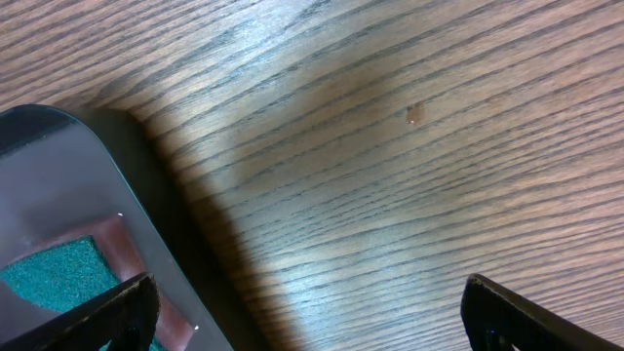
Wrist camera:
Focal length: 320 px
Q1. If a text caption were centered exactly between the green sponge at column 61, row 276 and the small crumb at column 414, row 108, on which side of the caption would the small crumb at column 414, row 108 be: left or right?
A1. right

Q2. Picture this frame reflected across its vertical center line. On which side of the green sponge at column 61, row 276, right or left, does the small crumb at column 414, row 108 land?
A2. left

